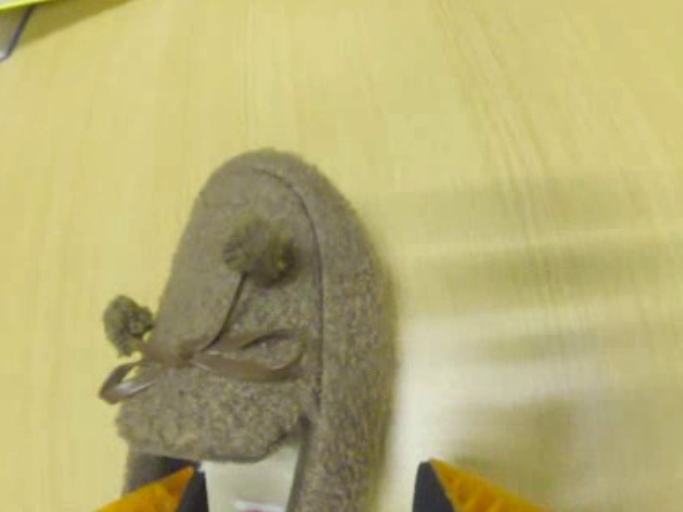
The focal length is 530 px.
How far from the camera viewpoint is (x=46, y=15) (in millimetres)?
422

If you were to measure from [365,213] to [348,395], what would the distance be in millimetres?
122

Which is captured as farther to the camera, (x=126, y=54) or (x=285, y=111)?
(x=126, y=54)

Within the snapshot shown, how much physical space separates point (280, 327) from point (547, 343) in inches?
4.97

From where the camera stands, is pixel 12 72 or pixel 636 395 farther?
pixel 12 72

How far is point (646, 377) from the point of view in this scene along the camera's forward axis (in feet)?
0.69

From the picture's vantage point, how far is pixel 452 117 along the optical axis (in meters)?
0.27

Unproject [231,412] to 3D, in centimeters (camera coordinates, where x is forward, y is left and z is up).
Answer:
(15.6, 3.4, -5.5)

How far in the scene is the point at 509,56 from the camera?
276mm

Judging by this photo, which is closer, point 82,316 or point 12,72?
point 82,316

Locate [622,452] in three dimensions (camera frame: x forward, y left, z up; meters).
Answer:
(0.201, -0.128, -0.099)

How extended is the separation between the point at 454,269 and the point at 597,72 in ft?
0.51

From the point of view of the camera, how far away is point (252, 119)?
0.30m

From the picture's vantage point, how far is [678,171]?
0.760ft

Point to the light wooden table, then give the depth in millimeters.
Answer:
(625, 161), 241 millimeters

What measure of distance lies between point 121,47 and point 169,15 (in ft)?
0.16

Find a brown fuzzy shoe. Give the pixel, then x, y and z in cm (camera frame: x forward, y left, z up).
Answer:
[269,322], at (17.5, 2.4, -2.5)

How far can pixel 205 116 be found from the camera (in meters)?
0.32

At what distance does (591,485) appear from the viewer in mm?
200
